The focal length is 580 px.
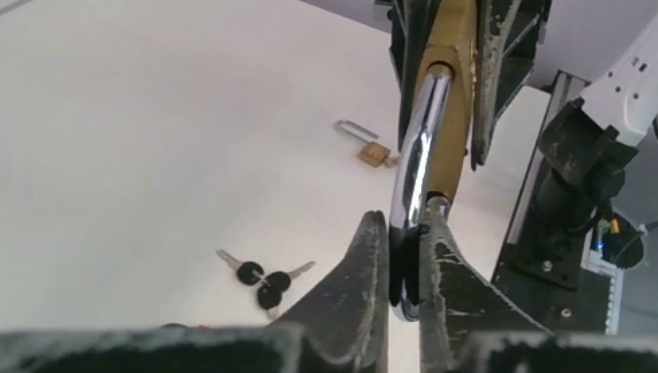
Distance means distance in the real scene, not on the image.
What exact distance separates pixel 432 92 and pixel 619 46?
2.525 ft

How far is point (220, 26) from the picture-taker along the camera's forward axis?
843 millimetres

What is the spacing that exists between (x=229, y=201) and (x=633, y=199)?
477mm

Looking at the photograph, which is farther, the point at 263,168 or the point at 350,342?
the point at 263,168

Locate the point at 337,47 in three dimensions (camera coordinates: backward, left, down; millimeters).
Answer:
(-835, -13, -201)

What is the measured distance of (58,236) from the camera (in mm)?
576

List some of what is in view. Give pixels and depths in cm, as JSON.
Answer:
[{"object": "shackle", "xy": [421, 146], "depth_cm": 13.8}]

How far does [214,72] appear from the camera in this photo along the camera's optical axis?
76.9cm

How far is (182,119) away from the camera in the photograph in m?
0.701

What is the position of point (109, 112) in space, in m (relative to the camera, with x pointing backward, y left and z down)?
(-0.697, 0.247, -0.086)

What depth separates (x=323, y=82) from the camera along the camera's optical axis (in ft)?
2.540

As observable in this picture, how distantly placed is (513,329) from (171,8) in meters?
0.867

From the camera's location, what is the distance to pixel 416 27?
0.196 meters

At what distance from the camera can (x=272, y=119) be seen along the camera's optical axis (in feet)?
2.350

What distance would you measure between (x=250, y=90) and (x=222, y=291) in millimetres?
294

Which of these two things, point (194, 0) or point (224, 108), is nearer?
point (224, 108)

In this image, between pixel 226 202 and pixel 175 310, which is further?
pixel 226 202

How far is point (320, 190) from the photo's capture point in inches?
25.28
